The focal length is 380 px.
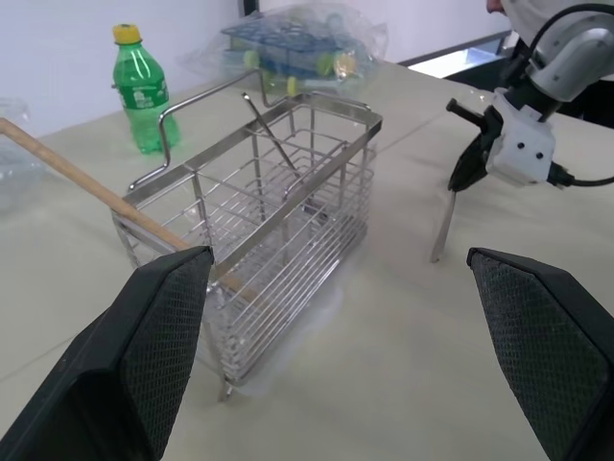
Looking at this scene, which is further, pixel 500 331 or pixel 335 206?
pixel 335 206

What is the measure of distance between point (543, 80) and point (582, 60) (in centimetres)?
2.9

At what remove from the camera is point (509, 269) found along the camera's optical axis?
8.3cm

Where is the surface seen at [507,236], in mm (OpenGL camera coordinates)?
(204, -5, -382)

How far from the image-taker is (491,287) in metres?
0.092

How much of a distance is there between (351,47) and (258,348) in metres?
0.543

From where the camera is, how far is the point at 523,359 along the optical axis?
0.256ft

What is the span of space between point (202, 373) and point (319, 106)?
23.2cm

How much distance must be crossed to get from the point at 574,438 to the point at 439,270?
300 mm

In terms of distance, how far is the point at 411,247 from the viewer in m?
0.376

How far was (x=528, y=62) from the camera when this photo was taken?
0.324 meters

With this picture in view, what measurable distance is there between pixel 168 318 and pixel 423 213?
0.373m

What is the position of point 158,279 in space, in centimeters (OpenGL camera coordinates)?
(-2.8, -0.9, -7.2)

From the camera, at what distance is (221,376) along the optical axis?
0.853ft

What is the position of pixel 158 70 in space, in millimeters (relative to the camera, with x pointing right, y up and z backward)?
(-186, 204, -474)

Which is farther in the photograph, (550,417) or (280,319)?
(280,319)

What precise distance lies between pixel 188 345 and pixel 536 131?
1.113ft

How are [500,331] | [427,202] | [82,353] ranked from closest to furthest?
[82,353] → [500,331] → [427,202]

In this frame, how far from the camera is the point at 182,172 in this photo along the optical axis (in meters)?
0.250

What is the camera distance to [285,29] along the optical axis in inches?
26.28

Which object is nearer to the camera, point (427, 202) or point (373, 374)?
point (373, 374)

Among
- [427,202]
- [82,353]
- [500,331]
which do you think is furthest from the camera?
[427,202]

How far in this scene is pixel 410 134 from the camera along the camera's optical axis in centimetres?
56.3
